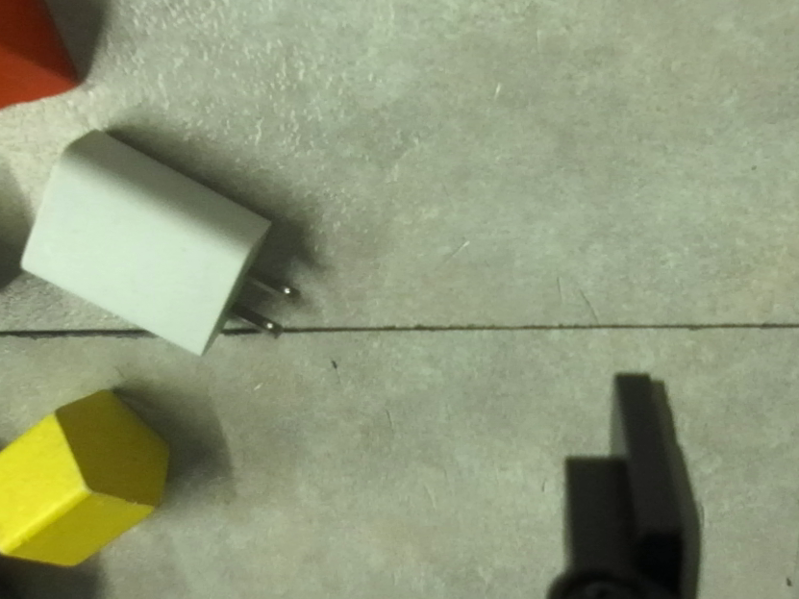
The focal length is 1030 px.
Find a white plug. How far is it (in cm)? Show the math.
Position in the image: (142, 236)
Edges: (130, 321), (198, 184)
Apparent span = √((198 − 130)² + (321 − 184)²) = 153 px
Actual span ≈ 4.2 cm
Distance = focal length × actual span / apparent span = 1030 × 4.2 / 153 = 28.3 cm
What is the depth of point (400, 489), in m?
0.33
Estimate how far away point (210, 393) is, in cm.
31.8
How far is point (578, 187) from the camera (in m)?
0.28
